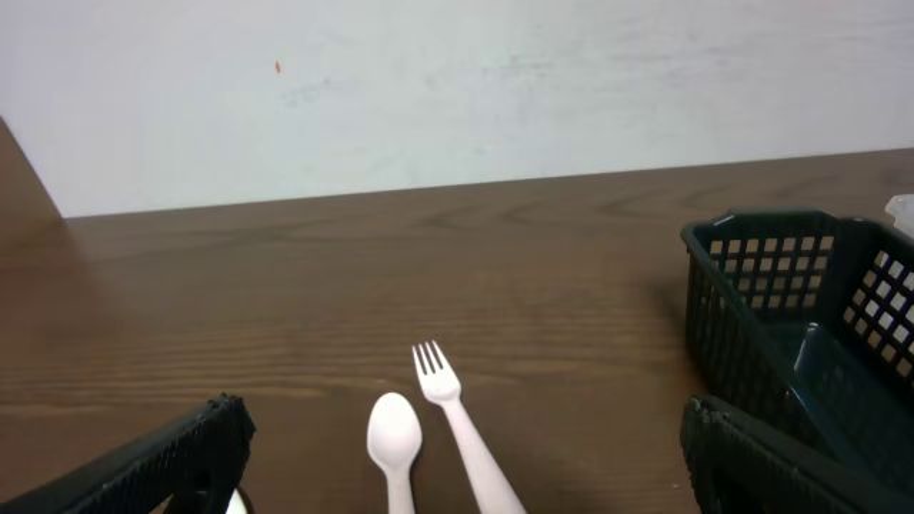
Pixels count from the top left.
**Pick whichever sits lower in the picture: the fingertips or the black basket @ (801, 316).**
the fingertips

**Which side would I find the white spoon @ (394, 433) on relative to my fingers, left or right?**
left

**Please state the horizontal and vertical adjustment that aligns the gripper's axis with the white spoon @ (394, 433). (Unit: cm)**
left 4 cm, down 15 cm

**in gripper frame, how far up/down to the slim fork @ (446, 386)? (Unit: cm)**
down 14 cm

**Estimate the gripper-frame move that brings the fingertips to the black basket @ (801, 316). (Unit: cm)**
right 25 cm, down 11 cm, forward 21 cm

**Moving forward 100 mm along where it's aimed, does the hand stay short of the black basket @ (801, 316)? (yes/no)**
yes

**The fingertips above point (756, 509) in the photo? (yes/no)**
yes

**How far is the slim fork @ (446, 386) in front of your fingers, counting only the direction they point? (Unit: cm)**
17 cm

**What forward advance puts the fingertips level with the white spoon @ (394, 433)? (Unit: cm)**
13 cm

